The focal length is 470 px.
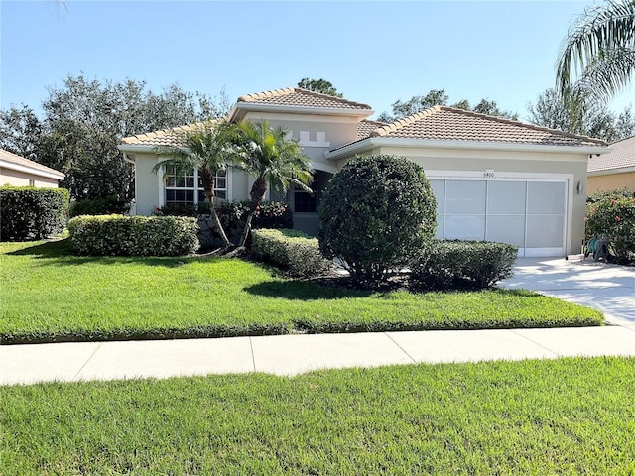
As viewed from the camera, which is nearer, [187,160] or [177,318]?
[177,318]

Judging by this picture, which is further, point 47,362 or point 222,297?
point 222,297

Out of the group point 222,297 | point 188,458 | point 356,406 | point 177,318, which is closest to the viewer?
point 188,458

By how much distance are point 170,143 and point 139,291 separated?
8645 mm

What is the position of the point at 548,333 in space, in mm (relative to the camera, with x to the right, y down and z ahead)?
(3268, 1356, 6695)

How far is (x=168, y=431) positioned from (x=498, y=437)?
250 centimetres

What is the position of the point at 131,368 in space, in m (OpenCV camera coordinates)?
(-2.00, 1.40, 5.09)

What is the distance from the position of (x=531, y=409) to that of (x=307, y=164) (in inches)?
448

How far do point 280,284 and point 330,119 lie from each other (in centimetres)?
932

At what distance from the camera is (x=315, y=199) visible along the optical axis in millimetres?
18766

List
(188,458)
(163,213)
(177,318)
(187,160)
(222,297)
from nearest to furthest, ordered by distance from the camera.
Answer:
1. (188,458)
2. (177,318)
3. (222,297)
4. (187,160)
5. (163,213)

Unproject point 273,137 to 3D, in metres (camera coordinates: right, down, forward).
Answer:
(-1.27, -2.91, 13.64)

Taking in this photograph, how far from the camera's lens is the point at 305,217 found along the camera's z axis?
60.4ft

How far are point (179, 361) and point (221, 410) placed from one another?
1560 millimetres

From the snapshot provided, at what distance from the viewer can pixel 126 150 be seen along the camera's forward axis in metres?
15.6

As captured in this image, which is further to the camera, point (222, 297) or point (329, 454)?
point (222, 297)

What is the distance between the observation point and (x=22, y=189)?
17.0 metres

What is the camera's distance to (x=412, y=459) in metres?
3.26

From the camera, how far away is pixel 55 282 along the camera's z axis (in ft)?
30.6

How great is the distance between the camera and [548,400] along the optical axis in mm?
4242

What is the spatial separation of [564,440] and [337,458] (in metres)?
1.73

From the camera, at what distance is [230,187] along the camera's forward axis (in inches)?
664

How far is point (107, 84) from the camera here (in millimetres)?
30344
